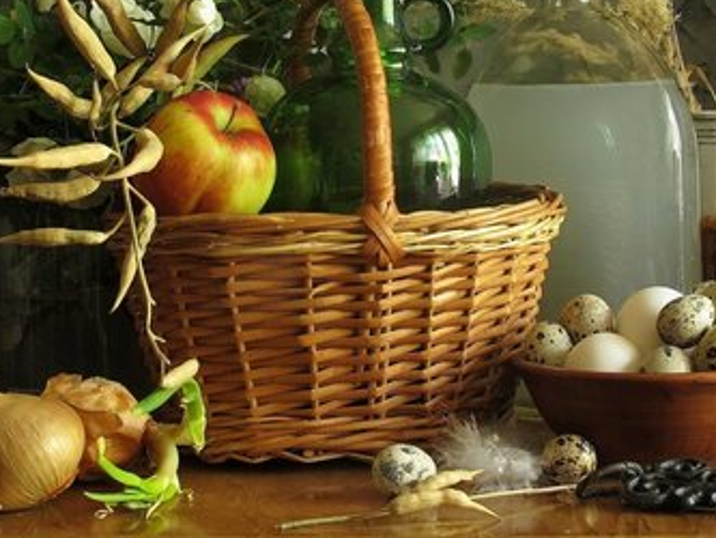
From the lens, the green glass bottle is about one hundred forty-four centimetres away.
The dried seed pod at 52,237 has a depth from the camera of one hundred thirty-two centimetres.
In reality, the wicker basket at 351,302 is twenty-six centimetres wide.
